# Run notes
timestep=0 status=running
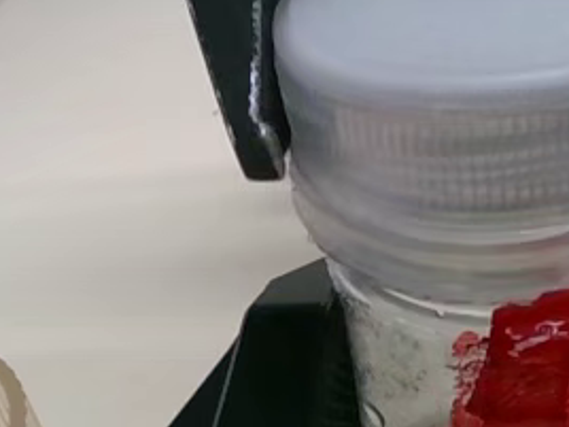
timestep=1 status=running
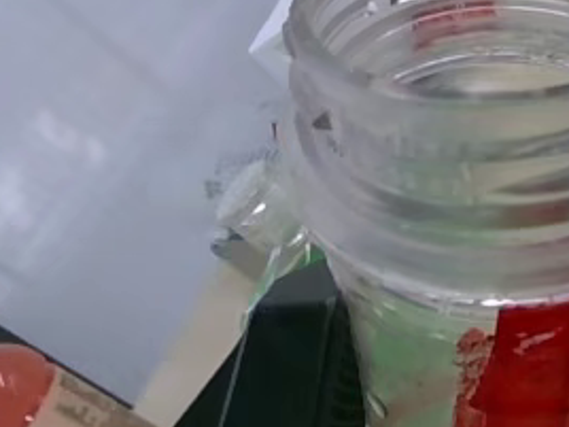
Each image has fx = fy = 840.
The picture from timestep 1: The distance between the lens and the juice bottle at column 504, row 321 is 69 mm.
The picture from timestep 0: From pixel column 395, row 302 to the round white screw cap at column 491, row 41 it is 23 mm.
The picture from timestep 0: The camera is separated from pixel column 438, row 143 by 58 mm.
